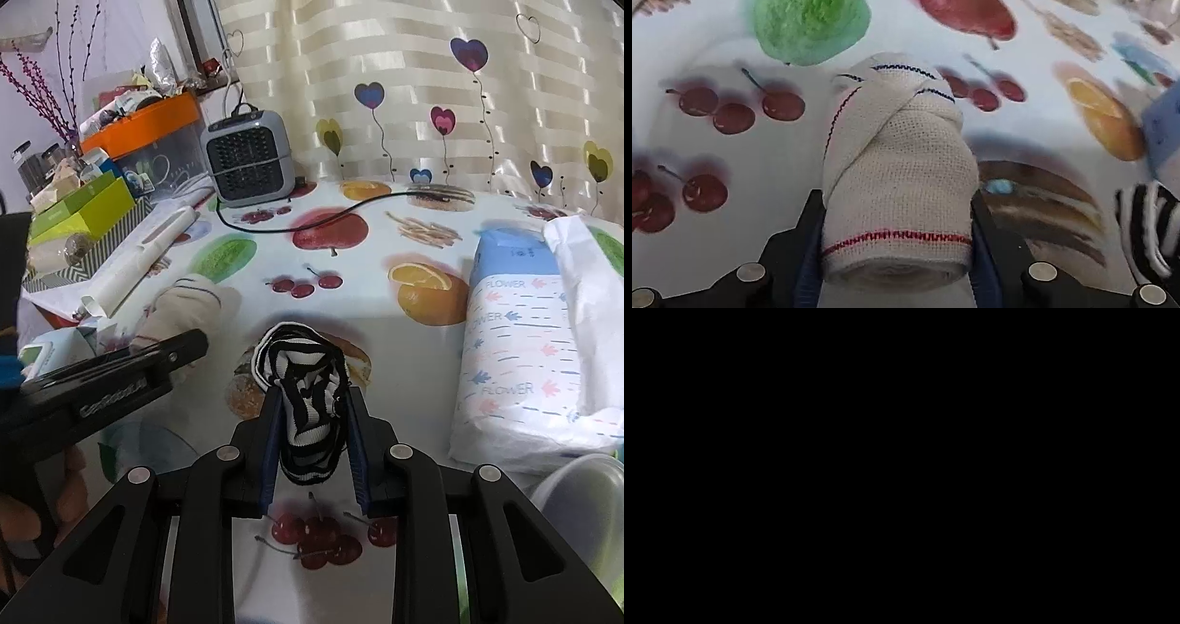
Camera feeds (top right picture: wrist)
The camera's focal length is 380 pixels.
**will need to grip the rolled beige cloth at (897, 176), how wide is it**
About 4.5 cm.

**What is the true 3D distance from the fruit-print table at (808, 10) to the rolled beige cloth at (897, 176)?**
About 16.1 cm.

